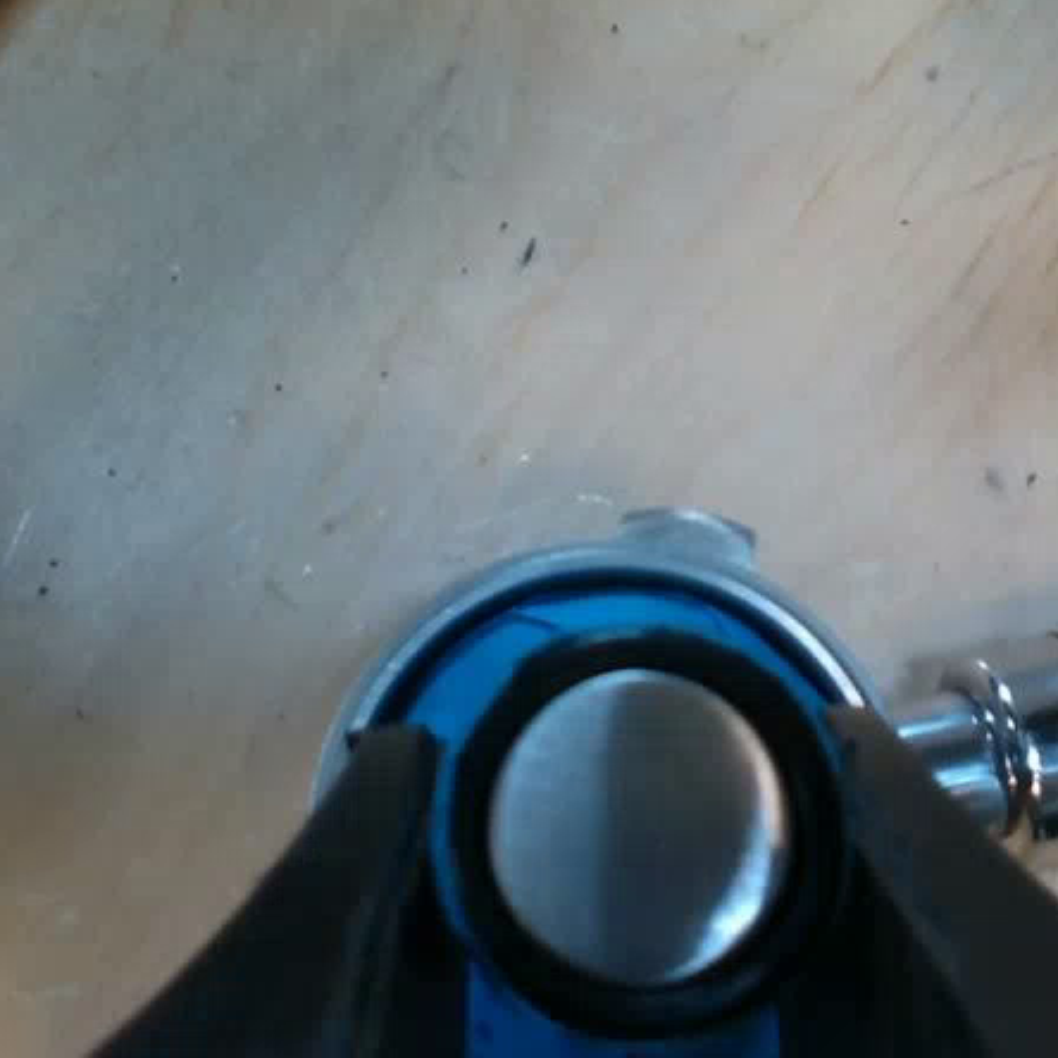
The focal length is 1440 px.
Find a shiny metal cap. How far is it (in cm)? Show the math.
Pixel: (637, 818)
Edges: (531, 937), (745, 723)
Apparent size = √((745 - 531)² + (937 - 723)²) = 303 px
Actual size ≈ 1.8 cm
Distance from the camera = focal length × actual size / apparent size = 1440 × 1.8 / 303 = 8.6 cm
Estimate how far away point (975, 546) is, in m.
0.18
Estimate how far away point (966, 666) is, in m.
0.16
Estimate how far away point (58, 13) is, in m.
0.17
